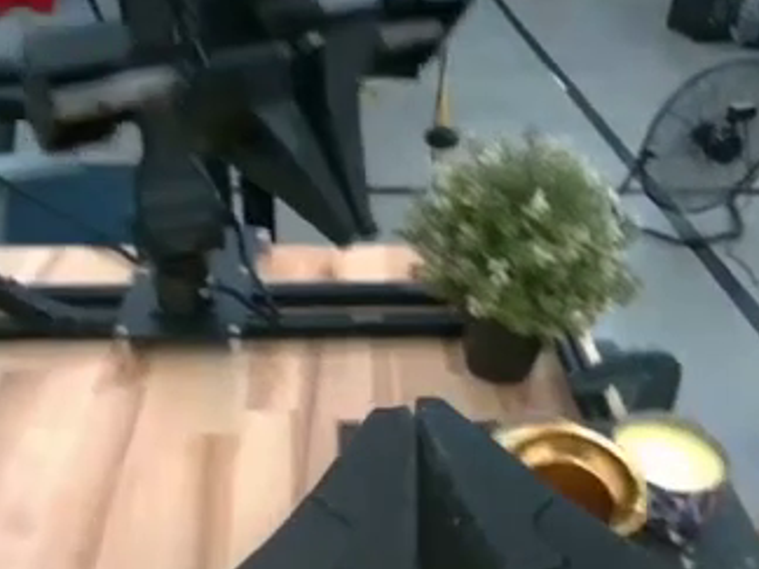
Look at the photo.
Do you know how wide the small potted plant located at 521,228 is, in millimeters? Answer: Around 155 millimeters across.
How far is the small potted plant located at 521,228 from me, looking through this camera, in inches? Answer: Looks like 22.8 inches.
